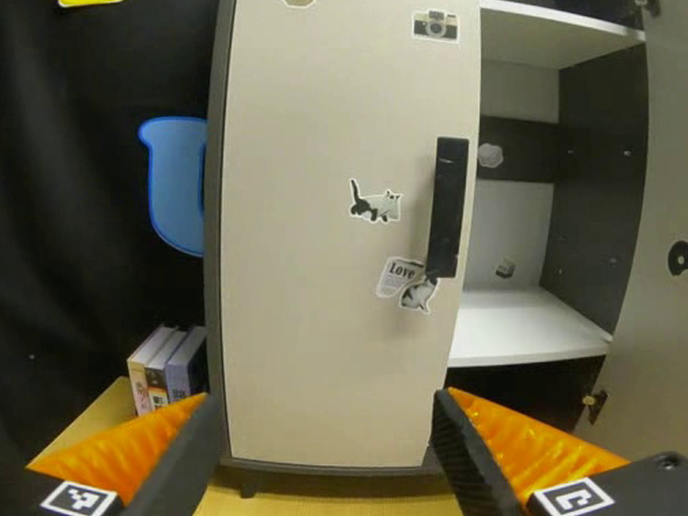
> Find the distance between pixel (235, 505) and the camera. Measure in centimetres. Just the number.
62.7
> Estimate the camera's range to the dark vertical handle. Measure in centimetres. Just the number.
39.3
